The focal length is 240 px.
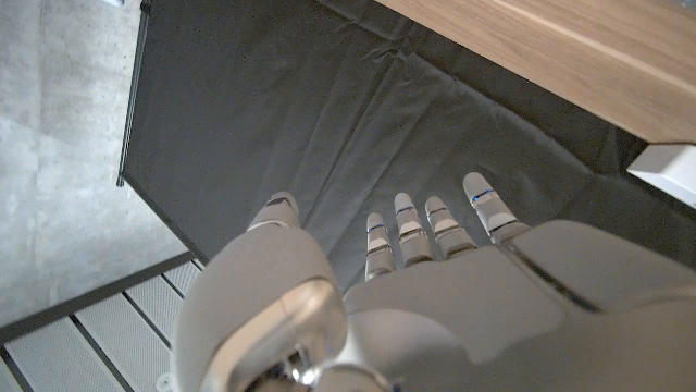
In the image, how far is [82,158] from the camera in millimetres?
927

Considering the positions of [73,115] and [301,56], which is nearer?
[301,56]

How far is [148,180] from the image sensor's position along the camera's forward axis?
2.874 feet

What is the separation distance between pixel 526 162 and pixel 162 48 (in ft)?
3.358

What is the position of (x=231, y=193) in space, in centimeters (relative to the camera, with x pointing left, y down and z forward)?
(34.6, -3.8, 70.9)

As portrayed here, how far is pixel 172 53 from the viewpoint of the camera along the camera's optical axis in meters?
0.730

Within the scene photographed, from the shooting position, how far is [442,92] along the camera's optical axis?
465 millimetres

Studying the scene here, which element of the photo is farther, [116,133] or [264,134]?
[116,133]

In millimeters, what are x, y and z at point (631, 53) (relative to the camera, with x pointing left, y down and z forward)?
(-285, -142, 244)

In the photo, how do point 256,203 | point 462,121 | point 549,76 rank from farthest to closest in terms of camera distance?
1. point 256,203
2. point 462,121
3. point 549,76

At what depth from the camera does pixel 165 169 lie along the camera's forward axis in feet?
2.696

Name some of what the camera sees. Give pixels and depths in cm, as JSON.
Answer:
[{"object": "dark curtain", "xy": [359, 130], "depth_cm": 53.4}]

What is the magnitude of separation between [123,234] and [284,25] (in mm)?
1325

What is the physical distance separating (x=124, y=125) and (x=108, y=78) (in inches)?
6.86

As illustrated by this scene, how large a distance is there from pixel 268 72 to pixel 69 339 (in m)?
1.525

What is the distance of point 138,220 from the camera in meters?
1.262

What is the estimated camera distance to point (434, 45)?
17.98 inches

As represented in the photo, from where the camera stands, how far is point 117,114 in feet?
3.076
